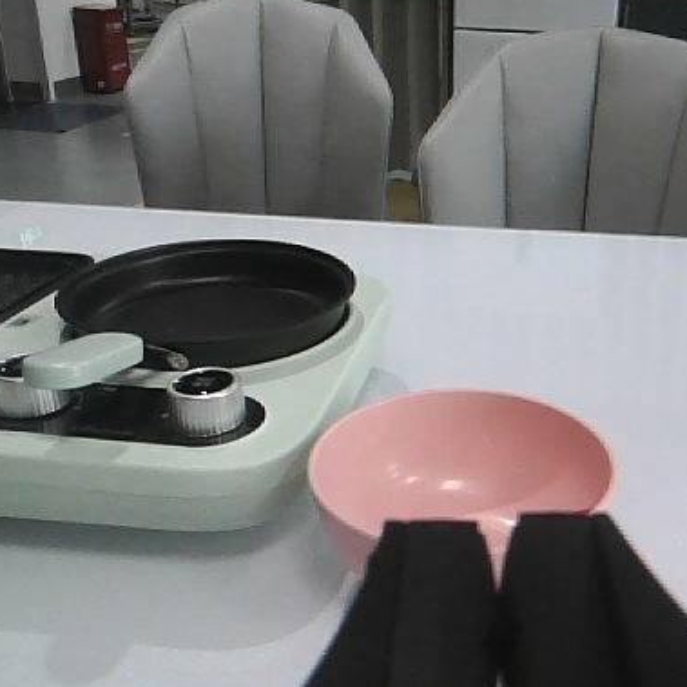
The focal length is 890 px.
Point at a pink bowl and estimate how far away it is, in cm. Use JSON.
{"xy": [459, 455], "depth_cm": 44.0}
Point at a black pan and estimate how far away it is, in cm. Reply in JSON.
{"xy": [218, 301], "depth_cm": 55.4}
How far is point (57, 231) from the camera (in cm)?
86.1
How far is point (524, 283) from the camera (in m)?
0.77
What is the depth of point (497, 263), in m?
0.81
